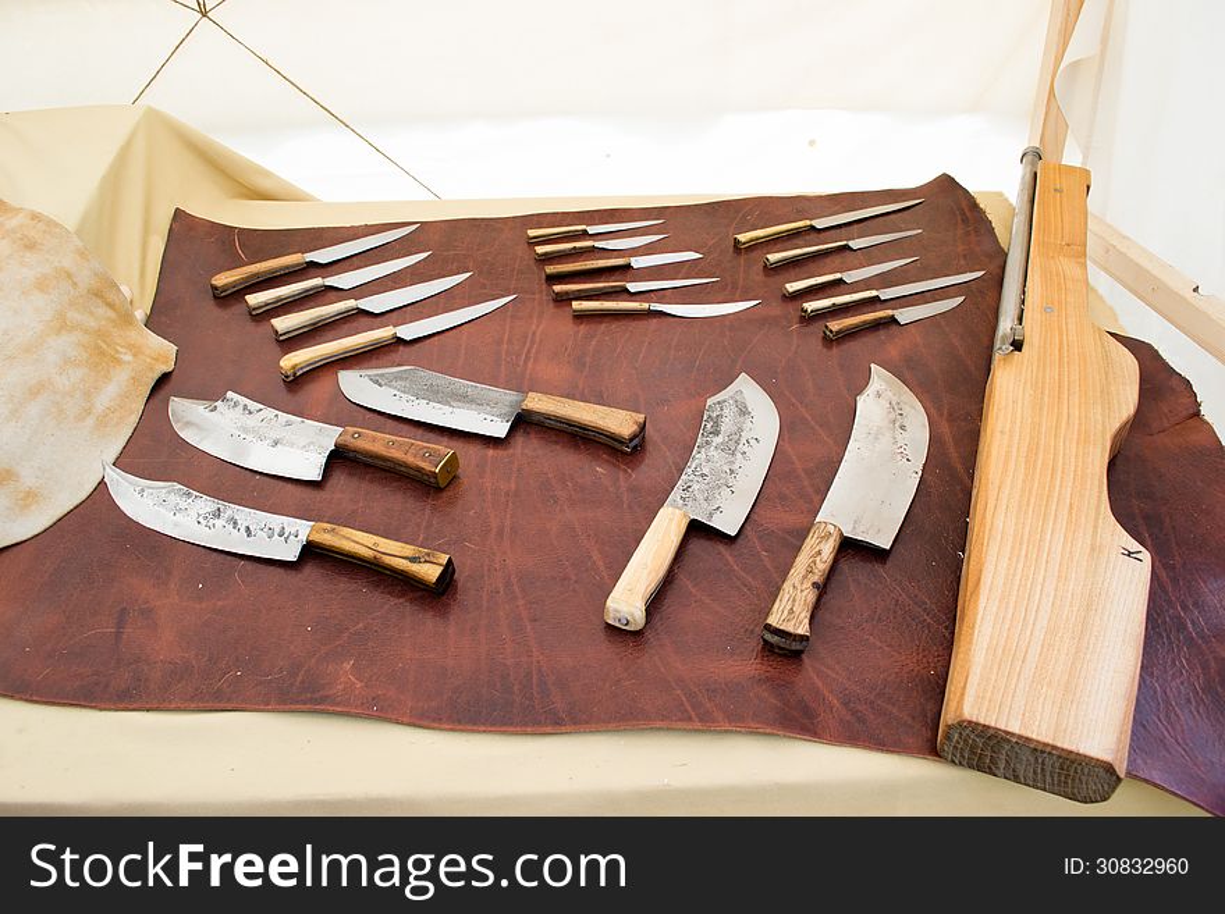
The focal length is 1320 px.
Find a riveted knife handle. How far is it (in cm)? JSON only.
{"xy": [384, 555], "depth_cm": 96.7}
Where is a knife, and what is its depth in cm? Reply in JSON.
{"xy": [266, 530], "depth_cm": 100.1}
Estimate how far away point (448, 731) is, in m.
0.897
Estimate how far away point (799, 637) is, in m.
0.898
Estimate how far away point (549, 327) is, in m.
1.223
